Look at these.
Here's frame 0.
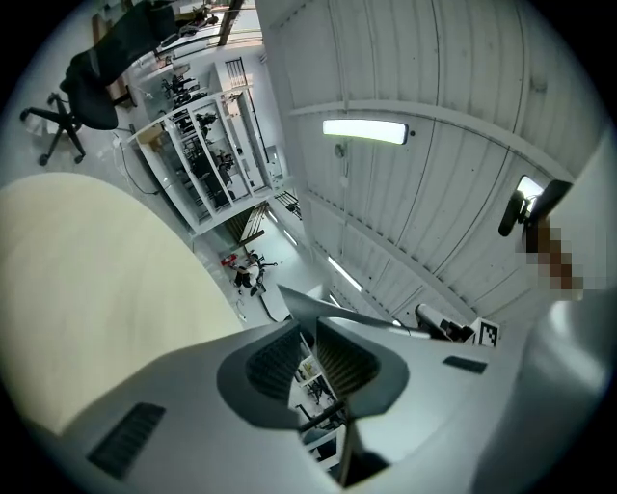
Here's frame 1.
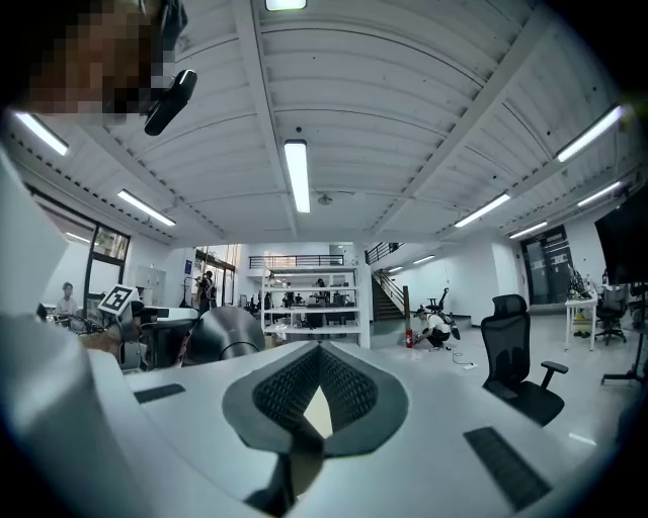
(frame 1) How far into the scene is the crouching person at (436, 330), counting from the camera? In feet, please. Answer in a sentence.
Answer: Its depth is about 8.2 feet.
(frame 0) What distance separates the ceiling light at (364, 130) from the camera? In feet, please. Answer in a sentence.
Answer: It's roughly 4.1 feet from the lens.
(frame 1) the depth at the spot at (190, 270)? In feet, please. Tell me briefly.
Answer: Roughly 13.9 feet.
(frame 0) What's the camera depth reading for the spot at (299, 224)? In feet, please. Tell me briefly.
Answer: 18.5 feet from the camera.
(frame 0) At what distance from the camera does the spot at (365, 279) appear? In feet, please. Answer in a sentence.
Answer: It's 12.0 feet away.
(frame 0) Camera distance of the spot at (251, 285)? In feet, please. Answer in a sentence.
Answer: I'd say 11.1 feet.
